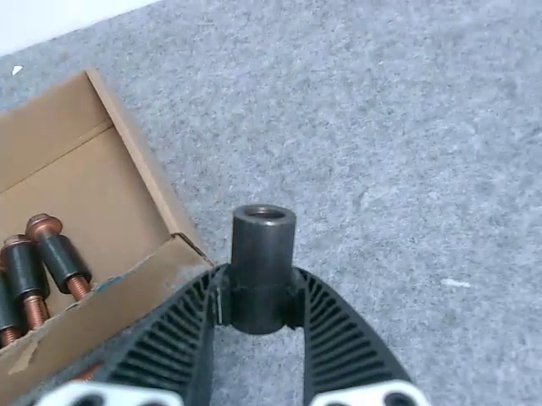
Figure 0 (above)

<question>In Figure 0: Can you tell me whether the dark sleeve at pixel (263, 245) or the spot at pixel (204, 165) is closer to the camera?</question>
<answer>dark sleeve at pixel (263, 245)</answer>
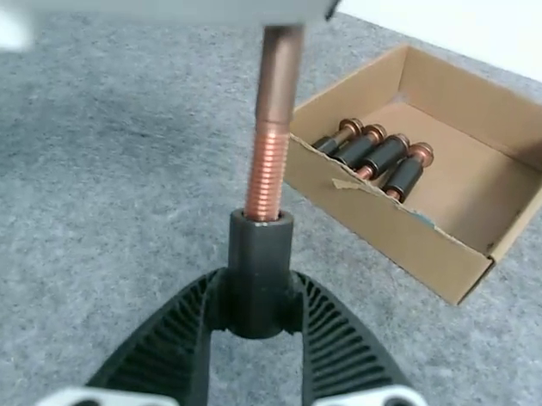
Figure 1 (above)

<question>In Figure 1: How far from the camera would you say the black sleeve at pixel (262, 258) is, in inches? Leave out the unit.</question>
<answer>4.2</answer>
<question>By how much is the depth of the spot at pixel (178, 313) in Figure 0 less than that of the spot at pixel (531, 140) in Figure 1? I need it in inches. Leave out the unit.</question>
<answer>7.5</answer>
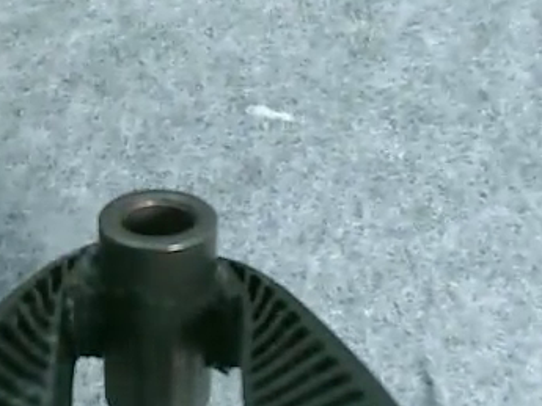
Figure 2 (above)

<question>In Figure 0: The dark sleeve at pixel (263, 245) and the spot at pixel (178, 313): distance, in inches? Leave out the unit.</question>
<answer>1.1</answer>
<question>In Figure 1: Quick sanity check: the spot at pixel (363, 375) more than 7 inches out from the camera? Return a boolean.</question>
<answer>false</answer>
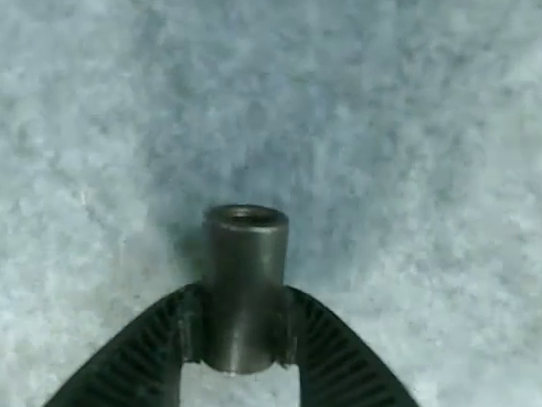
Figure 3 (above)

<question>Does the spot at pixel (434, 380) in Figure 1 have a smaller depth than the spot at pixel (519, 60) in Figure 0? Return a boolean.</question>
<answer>true</answer>
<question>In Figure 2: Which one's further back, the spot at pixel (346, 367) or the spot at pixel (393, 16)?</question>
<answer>spot at pixel (393, 16)</answer>
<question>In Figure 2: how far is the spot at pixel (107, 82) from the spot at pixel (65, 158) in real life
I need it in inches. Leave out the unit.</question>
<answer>1.0</answer>
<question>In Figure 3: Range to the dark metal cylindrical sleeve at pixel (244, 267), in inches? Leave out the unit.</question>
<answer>4.2</answer>
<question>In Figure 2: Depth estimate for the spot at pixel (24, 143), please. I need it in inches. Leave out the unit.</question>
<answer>7.4</answer>
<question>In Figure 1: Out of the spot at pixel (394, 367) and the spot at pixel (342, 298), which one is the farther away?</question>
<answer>spot at pixel (342, 298)</answer>
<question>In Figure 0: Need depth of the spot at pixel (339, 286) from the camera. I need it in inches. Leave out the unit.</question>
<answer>8.0</answer>
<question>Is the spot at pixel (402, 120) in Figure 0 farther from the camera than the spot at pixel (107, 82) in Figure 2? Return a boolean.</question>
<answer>true</answer>
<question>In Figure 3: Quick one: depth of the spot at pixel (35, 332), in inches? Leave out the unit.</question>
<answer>5.2</answer>
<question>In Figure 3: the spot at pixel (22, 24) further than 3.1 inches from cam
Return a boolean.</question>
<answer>true</answer>
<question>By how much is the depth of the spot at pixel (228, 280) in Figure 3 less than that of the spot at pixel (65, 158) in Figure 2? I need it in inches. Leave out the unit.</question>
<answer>3.3</answer>
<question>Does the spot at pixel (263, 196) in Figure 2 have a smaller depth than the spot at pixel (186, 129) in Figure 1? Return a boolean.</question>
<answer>true</answer>
